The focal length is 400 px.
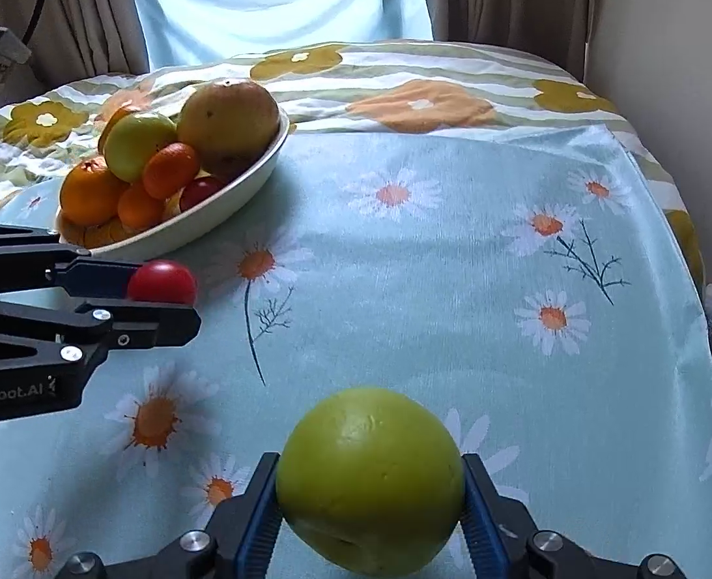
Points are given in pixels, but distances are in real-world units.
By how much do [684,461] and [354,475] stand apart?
0.498 ft

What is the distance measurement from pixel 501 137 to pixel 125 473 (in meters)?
0.687

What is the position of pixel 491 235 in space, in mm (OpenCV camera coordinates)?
(77, -33, 221)

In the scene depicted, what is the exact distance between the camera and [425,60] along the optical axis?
904mm

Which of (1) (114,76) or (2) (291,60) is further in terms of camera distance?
(1) (114,76)

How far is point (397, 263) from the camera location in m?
0.213

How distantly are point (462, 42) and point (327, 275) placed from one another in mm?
1377

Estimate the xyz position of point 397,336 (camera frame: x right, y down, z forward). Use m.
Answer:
(0.019, 0.022, 0.182)

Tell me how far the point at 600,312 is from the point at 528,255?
0.051 metres

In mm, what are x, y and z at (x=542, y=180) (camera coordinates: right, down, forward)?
(130, -82, 257)

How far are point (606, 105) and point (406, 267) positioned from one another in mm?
844

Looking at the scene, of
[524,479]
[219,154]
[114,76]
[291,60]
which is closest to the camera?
[524,479]

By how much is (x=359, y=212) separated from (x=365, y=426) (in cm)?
17.4

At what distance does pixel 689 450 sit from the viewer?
0.119 metres

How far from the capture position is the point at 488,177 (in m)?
0.261

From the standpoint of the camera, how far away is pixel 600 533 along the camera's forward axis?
0.112 meters

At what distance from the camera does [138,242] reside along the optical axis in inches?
7.89

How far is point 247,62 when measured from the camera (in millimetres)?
1016

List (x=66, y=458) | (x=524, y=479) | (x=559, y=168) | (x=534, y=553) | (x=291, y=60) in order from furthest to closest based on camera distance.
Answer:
(x=291, y=60) > (x=559, y=168) > (x=66, y=458) > (x=524, y=479) > (x=534, y=553)

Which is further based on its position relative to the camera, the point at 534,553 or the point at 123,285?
the point at 123,285

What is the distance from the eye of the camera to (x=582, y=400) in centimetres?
15.1

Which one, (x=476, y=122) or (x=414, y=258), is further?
(x=476, y=122)

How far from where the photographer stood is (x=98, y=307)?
0.405 ft
